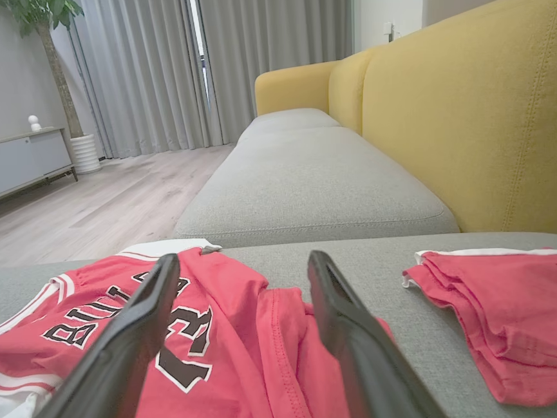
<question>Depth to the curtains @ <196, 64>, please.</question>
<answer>Approximately 136.0 in.</answer>
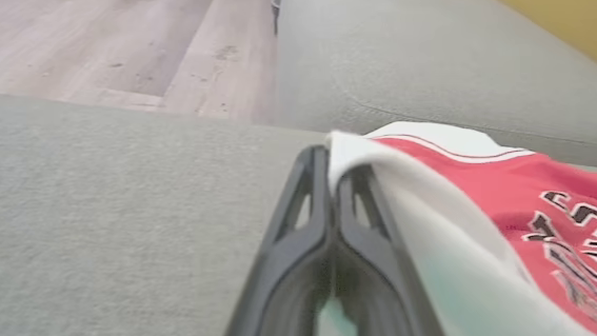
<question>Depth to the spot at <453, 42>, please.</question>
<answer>Approximately 29.2 in.</answer>
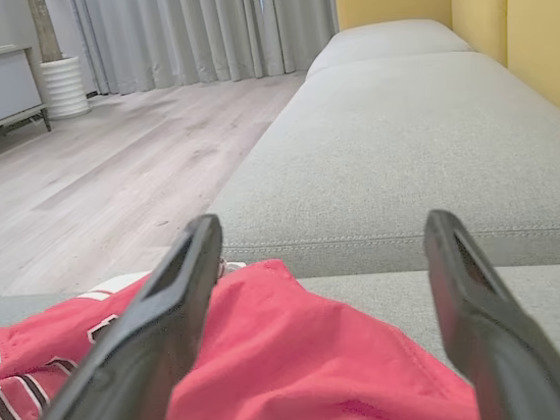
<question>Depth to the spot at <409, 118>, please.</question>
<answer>Approximately 31.3 in.</answer>
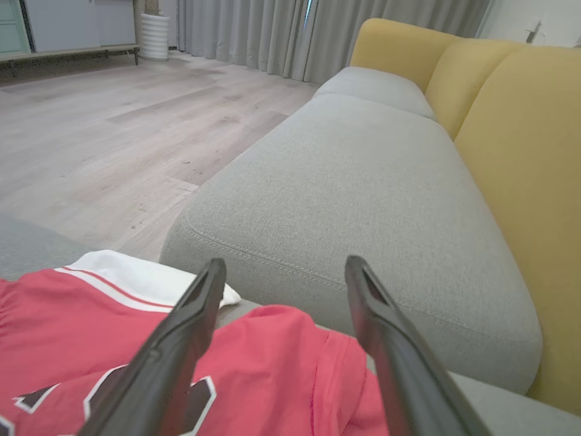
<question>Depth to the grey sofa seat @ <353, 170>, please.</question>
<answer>Approximately 23.4 in.</answer>
